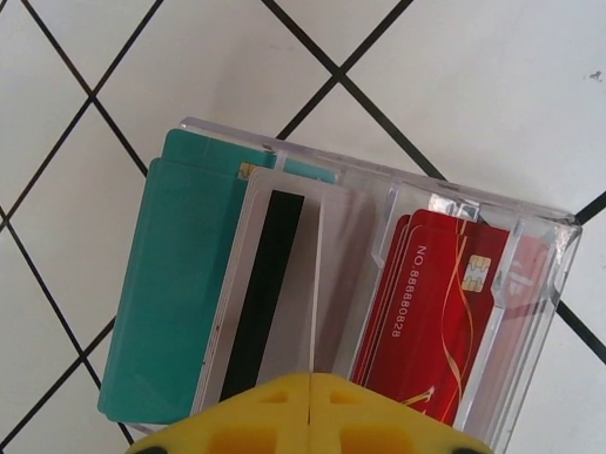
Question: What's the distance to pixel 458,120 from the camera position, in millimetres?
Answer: 167 millimetres

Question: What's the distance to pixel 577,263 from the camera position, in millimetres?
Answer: 150 millimetres

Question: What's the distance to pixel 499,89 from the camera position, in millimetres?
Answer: 161 millimetres

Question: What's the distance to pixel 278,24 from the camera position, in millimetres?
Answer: 198 millimetres

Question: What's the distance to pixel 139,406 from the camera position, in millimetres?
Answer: 145 millimetres

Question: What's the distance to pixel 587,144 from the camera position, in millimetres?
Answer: 150 millimetres

